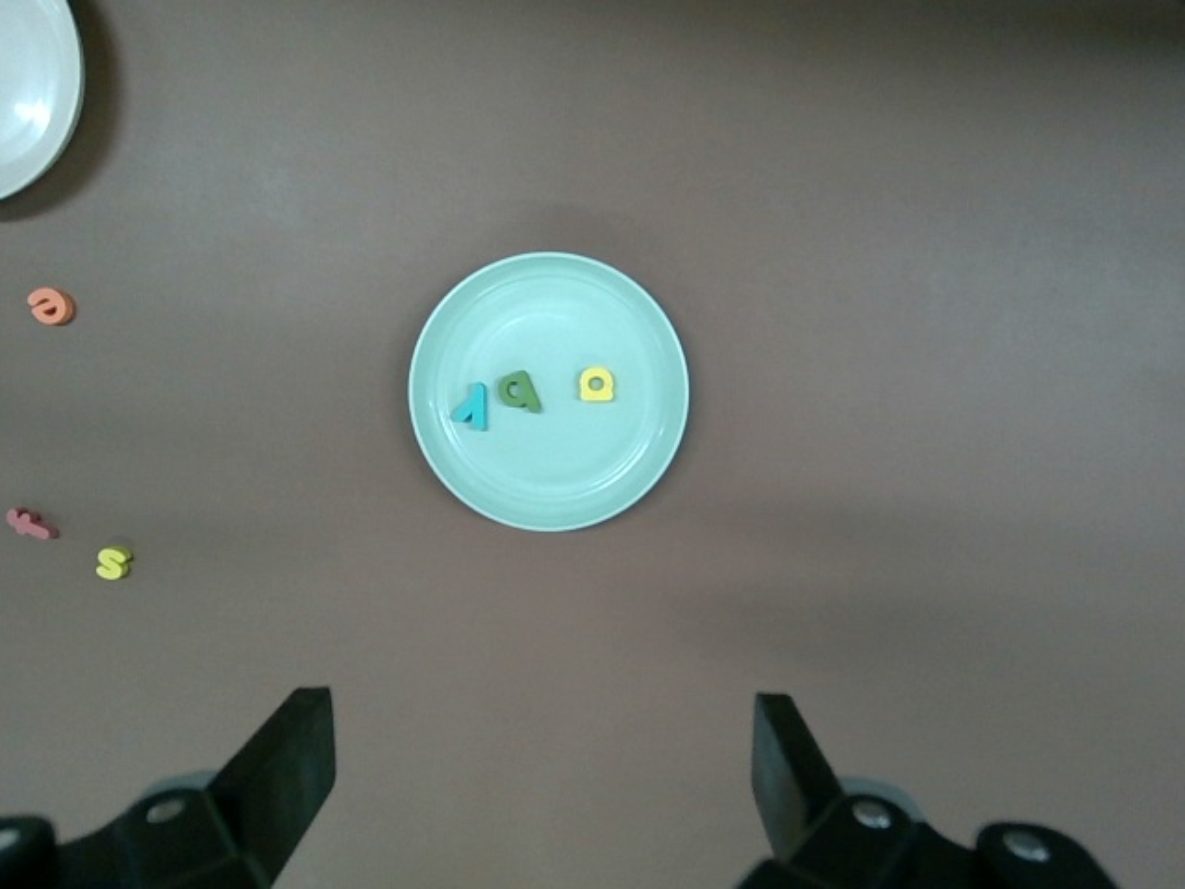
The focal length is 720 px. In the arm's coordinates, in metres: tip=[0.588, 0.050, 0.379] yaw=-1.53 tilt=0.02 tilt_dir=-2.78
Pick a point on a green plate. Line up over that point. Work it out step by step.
Green plate: at (548, 393)
Spot straight below the gripper: (575, 460)
Error right in the image ≈ -0.018 m
Error up in the image ≈ 0.050 m
Image right, in the arm's axes = (cos(yaw), sin(yaw)) = (cos(-1.53), sin(-1.53)) = (0.041, -0.999)
Image up, in the arm's axes = (-sin(yaw), cos(yaw)) = (0.999, 0.041)
Move = error right × image right + error up × image up = -0.018 × (0.041, -0.999) + 0.050 × (0.999, 0.041) = (0.049, 0.020) m
New position = tip + move = (0.588, 0.050) + (0.049, 0.020) = (0.637, 0.070) m
Distance to move = √(0.049² + 0.020²) = 0.053 m
Lined up before moving (within 0.02 m)? 0.053 ≥ 0.02, so no
